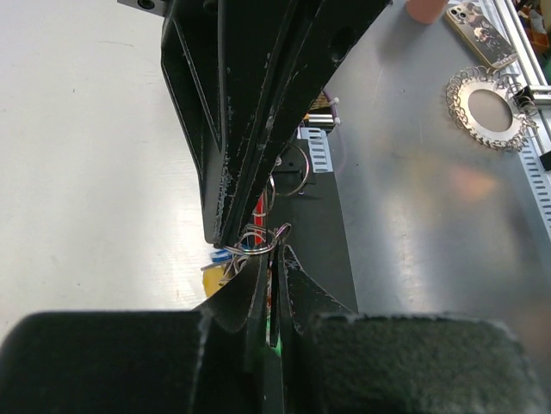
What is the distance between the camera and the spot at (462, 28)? Approximately 61.0 cm
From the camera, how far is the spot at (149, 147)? Approximately 43.8 cm
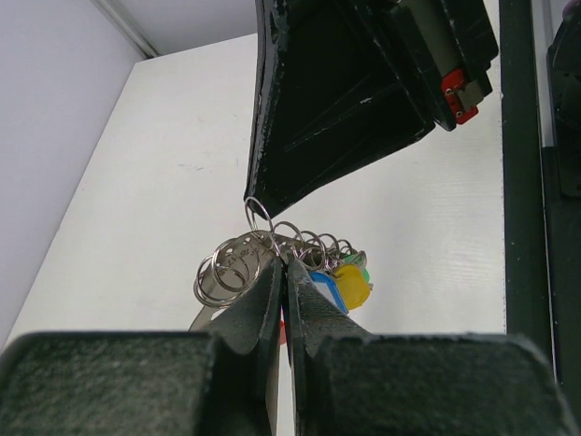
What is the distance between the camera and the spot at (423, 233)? Approximately 39.2 cm
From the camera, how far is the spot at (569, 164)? Approximately 36.0 cm
